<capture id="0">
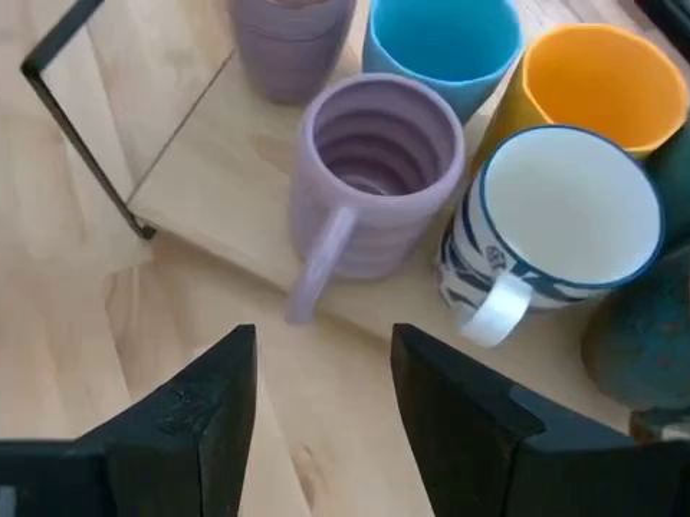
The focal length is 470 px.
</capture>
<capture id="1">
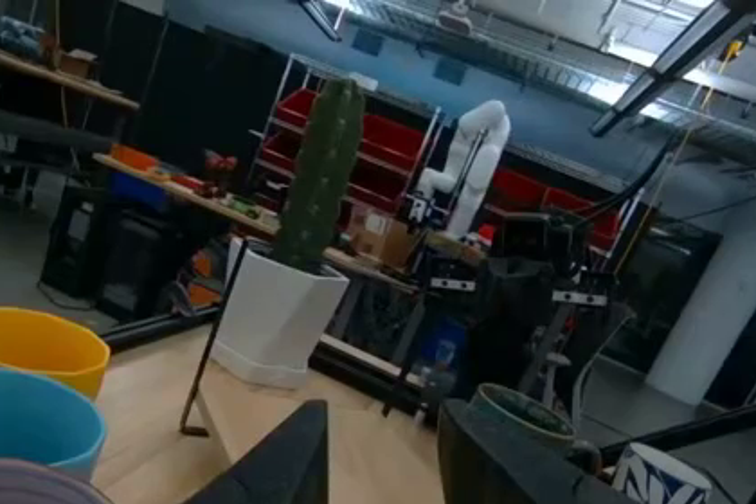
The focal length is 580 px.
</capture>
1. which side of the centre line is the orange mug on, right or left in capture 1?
left
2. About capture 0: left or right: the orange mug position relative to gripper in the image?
right
